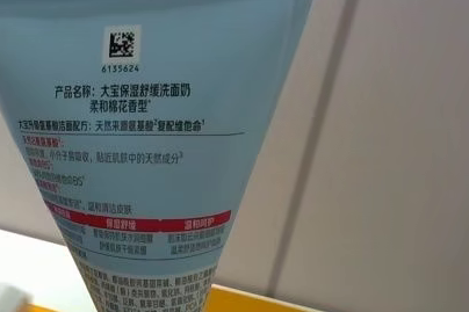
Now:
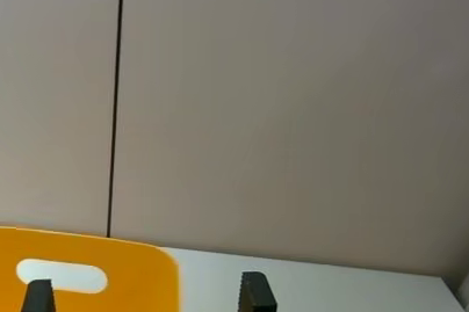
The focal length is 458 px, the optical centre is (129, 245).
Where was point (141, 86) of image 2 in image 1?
[339, 153]
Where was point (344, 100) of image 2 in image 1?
out of view
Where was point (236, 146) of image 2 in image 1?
[435, 222]
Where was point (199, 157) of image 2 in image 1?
[389, 228]
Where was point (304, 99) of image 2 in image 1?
out of view
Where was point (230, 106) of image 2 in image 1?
[437, 180]
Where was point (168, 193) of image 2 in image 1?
[347, 260]
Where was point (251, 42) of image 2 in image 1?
out of view
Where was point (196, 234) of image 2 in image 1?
[370, 305]
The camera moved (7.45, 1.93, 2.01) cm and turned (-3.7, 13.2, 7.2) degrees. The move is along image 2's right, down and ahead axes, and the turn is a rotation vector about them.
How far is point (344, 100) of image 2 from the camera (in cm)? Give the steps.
Match in image 1: out of view, so can't triangulate
Depth ≈ 44.2 cm
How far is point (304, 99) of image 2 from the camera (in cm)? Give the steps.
Match in image 1: out of view, so can't triangulate
Depth ≈ 44.6 cm
